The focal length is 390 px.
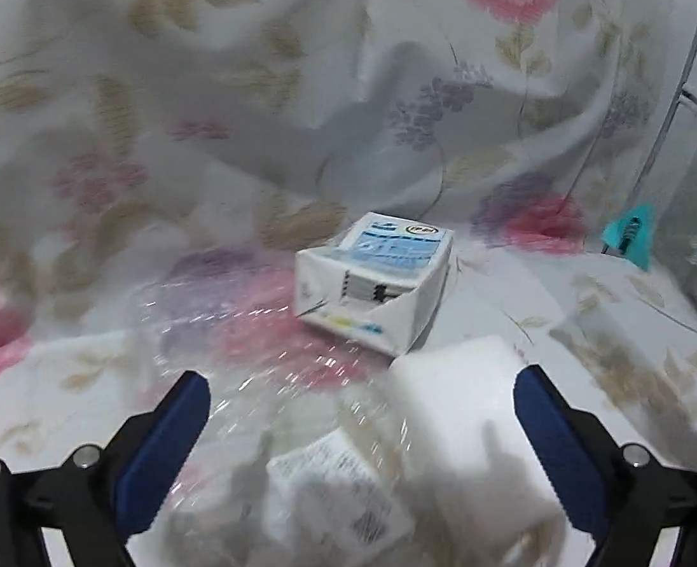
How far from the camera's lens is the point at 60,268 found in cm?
19.6

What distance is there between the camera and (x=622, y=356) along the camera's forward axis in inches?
9.06

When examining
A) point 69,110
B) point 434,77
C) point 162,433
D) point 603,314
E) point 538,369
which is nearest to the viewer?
point 162,433

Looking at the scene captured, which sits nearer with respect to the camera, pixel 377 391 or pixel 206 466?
pixel 206 466

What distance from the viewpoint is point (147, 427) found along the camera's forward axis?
0.263 feet

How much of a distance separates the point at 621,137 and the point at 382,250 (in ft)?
0.847

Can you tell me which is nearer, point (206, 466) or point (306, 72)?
point (206, 466)

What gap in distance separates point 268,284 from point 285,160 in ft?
0.281

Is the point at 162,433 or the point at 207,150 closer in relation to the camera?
the point at 162,433

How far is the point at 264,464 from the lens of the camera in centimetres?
16.9

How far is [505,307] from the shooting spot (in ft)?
0.875

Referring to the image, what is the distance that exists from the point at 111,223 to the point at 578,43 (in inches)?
13.50

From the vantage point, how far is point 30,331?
21.0 centimetres

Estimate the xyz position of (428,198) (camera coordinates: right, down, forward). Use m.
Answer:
(0.059, -0.063, 0.282)

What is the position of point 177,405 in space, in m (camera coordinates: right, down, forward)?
(-0.045, 0.032, 0.092)

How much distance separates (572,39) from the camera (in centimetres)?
21.3

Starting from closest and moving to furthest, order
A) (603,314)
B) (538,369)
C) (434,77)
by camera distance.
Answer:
(538,369) → (434,77) → (603,314)

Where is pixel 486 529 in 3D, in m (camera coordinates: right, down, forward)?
(0.056, 0.103, 0.132)

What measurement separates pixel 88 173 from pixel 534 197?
0.334 metres

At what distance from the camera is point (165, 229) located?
0.725 ft

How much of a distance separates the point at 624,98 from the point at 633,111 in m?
0.023

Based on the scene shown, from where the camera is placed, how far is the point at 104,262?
211mm

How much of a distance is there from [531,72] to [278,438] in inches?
10.93
